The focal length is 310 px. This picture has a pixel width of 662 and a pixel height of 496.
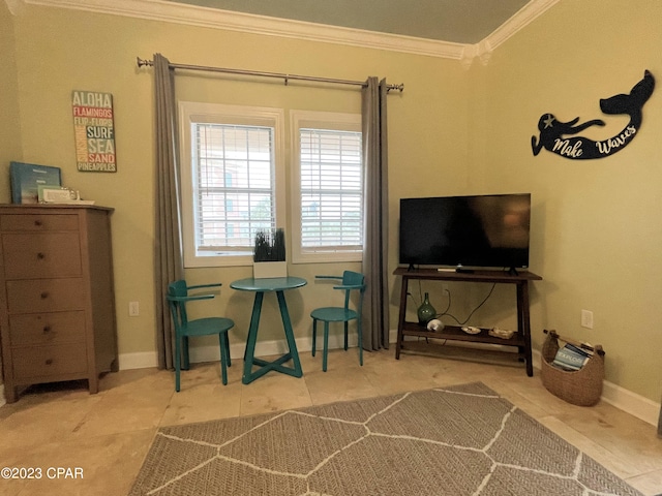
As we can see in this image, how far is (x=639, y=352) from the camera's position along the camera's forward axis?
1.90m

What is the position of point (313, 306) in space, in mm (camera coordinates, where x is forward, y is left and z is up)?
(2943, 160, -547)

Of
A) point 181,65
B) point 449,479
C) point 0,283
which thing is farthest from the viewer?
point 181,65

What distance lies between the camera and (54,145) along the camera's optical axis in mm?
2373

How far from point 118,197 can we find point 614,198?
3526mm

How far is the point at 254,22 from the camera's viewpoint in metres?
2.58

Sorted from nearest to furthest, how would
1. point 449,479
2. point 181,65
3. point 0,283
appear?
1. point 449,479
2. point 0,283
3. point 181,65

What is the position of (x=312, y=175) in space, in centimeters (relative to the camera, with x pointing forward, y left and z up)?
(288, 17, 67)

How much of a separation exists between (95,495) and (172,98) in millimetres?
2495

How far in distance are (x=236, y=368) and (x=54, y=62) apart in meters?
2.70

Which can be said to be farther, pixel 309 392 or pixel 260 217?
pixel 260 217

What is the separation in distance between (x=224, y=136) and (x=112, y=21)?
1.12 m

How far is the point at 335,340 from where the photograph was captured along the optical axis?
9.91 ft

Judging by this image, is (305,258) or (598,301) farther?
(305,258)

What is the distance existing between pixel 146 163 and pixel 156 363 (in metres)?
1.65

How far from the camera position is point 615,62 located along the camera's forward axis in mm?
1947

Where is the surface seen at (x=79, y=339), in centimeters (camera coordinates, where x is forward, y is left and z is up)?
(214, 171, -62)

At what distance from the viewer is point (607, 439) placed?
66.4 inches

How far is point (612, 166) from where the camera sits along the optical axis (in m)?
1.99

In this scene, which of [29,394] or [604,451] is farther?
[29,394]

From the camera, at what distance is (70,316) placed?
2125 millimetres

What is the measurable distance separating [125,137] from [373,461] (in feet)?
9.20

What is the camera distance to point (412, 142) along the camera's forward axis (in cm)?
303
